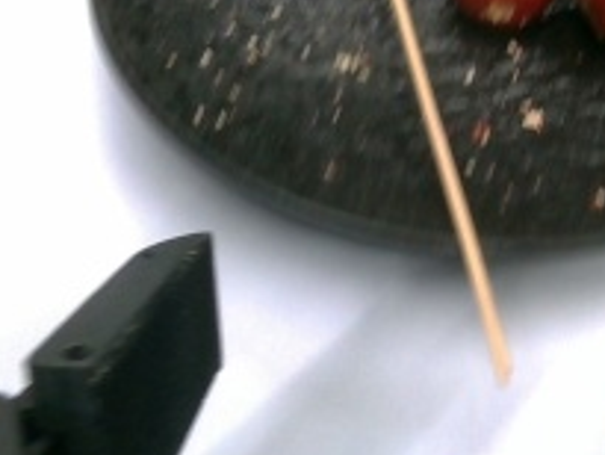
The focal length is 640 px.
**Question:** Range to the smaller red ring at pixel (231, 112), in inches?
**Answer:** This photo doesn't show any smaller red ring.

**Question:** Can you tell me whether the point at (140, 261) or the point at (193, 90) is closer to the camera?
**Answer:** The point at (140, 261) sits closer.

**Question:** From this vantage point, how far off is the plate at pixel (240, 13), in inches?
**Answer:** I'd say 7.2 in.

**Question:** For this image, determine the depth of the skewer at pixel (432, 131). In inches, please.
**Answer:** It's roughly 6.3 in from the lens.

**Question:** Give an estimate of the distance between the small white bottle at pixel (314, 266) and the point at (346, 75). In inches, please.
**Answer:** The camera can't see the small white bottle from here.

